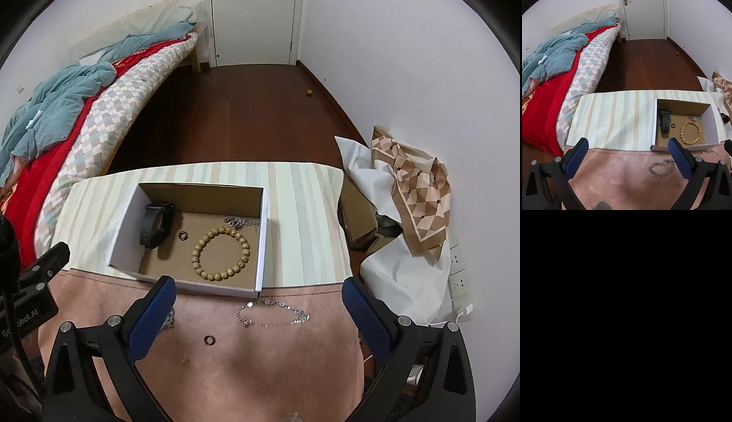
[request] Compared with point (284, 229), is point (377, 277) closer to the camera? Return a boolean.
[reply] false
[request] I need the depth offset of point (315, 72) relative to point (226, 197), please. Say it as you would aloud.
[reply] forty-four inches
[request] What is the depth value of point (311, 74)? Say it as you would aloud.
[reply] fifty-seven inches
